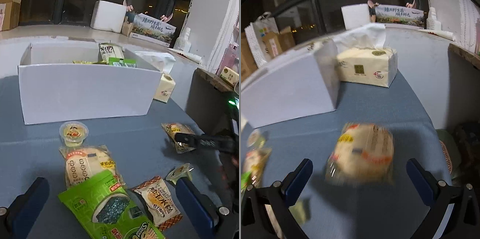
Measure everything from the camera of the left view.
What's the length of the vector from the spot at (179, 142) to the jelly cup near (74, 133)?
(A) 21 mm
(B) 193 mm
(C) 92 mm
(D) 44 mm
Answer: B
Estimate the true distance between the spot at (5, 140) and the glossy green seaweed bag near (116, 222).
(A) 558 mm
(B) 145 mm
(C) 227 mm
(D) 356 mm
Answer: C
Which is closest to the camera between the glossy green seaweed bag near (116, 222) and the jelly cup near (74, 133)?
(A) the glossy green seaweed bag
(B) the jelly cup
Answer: A
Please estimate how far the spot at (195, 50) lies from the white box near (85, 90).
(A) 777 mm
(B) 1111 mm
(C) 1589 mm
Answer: A
